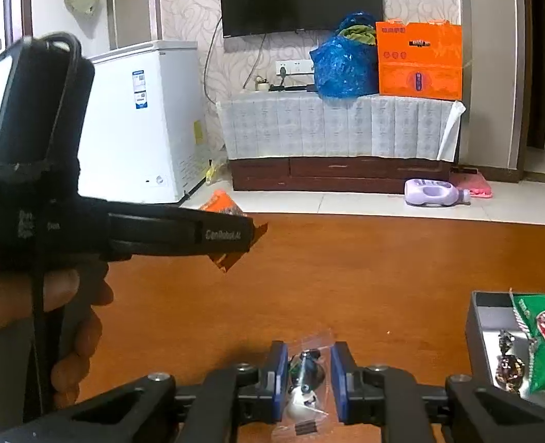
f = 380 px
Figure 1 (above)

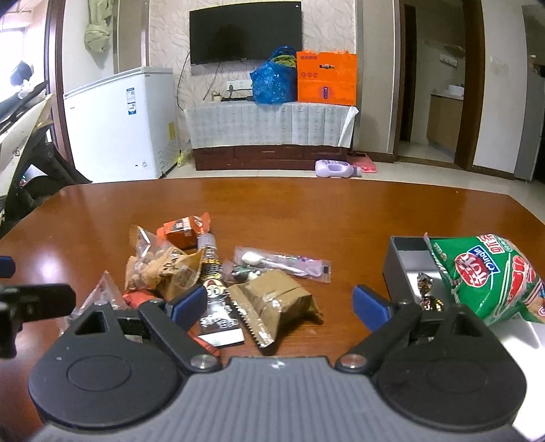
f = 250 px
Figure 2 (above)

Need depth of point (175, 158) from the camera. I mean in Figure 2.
about 2.09 m
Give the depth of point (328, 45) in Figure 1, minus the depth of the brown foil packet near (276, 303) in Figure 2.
1.60 m
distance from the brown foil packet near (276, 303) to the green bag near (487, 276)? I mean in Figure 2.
about 0.17 m
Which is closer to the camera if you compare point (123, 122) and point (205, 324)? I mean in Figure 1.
point (205, 324)
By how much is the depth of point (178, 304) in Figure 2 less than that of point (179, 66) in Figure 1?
1.90 m
